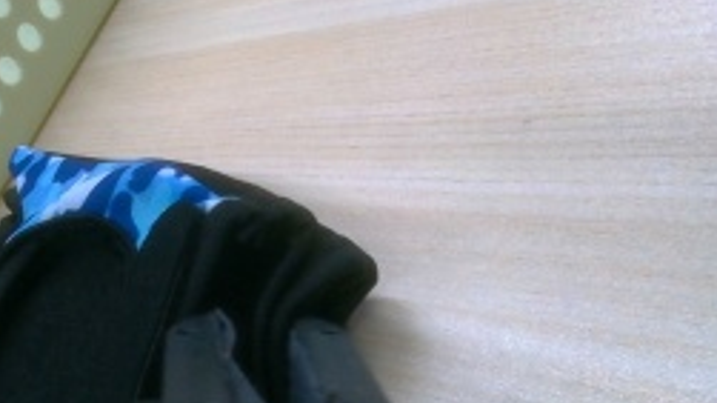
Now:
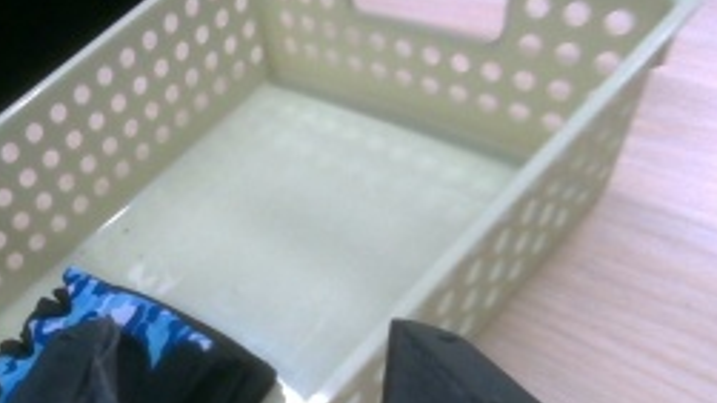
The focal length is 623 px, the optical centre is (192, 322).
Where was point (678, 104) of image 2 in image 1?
out of view
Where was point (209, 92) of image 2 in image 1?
out of view
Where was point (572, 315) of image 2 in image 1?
out of view
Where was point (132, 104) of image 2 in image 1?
out of view
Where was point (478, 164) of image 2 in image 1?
out of view
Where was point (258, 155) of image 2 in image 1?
out of view
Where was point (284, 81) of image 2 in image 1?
out of view
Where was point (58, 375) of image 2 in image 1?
on the gripper
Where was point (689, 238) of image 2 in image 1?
out of view
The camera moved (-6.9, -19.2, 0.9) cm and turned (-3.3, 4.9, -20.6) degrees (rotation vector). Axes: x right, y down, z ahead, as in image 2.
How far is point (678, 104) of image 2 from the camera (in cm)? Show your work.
Match in image 1: out of view, so can't triangulate
Estimated depth ≈ 27.4 cm
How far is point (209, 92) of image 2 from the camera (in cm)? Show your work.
Match in image 1: out of view, so can't triangulate
Estimated depth ≈ 35.1 cm
